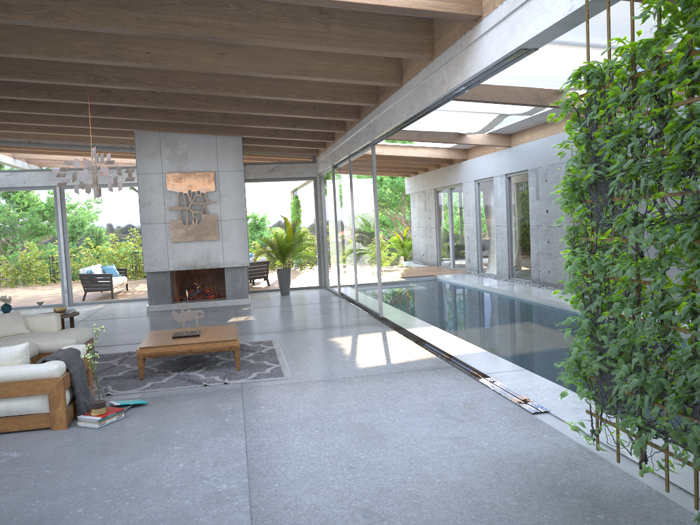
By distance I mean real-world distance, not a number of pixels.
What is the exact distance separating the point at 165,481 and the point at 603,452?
2.75 m

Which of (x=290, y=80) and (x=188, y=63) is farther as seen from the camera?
(x=290, y=80)

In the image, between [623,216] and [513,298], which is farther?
[513,298]

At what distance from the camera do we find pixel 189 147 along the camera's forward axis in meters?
11.9

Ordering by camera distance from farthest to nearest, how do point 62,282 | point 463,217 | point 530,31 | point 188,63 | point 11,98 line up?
1. point 463,217
2. point 62,282
3. point 11,98
4. point 188,63
5. point 530,31

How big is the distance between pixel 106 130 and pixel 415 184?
11432mm

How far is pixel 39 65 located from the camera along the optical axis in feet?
24.6

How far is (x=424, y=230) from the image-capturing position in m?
20.4

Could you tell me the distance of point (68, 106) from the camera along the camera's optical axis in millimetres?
9756

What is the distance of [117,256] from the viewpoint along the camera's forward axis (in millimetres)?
13762

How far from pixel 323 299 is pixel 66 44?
7.20 meters

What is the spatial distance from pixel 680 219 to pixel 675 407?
89 centimetres

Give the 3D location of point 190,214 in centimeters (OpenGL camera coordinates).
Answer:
(-314, 93, -1192)

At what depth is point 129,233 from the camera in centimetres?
1378

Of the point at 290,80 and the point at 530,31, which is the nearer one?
the point at 530,31

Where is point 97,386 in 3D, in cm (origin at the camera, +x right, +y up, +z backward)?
(-204, -100, -490)

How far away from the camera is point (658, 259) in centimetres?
303

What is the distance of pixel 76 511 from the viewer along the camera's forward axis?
336 centimetres

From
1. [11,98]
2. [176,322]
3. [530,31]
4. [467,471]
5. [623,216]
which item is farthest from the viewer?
[176,322]

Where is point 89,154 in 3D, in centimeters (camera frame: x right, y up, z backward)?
(-581, 242, -1353)

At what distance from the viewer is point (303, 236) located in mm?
14561

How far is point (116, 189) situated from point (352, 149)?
6277 mm

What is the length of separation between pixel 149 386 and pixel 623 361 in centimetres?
447
